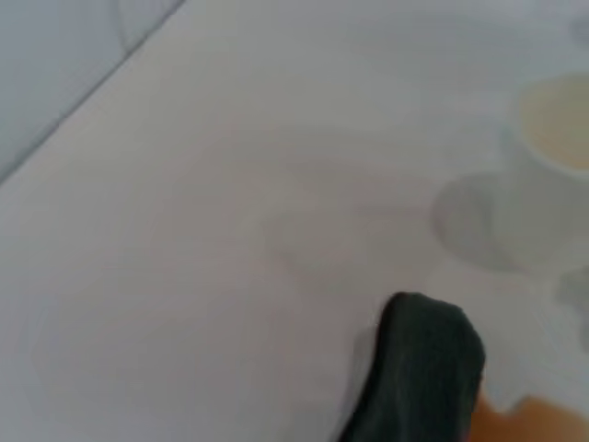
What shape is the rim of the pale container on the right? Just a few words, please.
Round, like a circle
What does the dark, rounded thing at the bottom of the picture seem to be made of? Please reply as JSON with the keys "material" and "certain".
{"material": "fabric or rubber", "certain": false}
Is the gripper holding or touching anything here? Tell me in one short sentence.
I can't tell from this view whether the gripper is holding or touching anything.
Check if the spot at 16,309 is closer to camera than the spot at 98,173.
Yes.
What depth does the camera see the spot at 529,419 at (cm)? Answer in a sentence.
The picture puts the spot at 529,419 at a depth of 24.5 cm.
